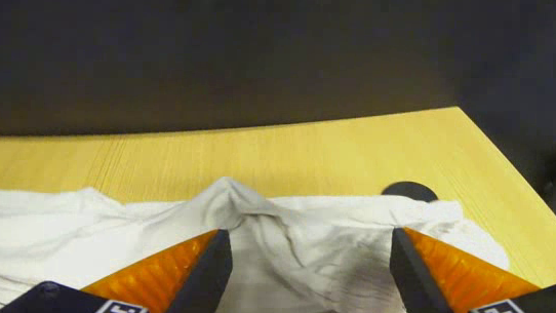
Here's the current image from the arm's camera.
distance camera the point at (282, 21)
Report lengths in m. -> about 0.249 m
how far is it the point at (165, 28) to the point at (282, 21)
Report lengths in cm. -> about 9.9 cm
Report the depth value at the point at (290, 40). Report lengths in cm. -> about 26.8 cm
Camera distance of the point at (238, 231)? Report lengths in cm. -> about 25.5 cm
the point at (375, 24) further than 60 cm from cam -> no
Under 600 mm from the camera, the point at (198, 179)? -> yes
